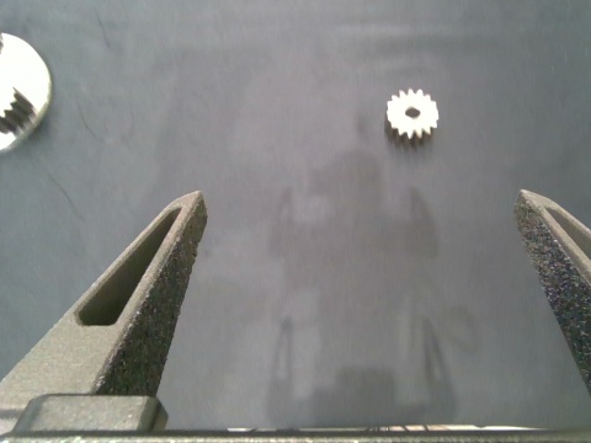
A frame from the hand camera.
Prompt: what is distance of the point at 483,355 to the camera
Round it.
Response: 11 inches

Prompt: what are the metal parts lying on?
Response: they're lying on a dark grey, slightly shiny surface.

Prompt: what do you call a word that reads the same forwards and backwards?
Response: a palindrome

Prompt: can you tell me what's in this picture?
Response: a small metal gear sits on a dark grey surface ahead of two open gripper fingers, with a round metal part with teeth partly in view at the left edge.

Prompt: the smaller gear at 414,117 further than 7 inches from cam
Response: yes

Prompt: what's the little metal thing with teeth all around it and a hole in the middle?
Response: it's a small gear.

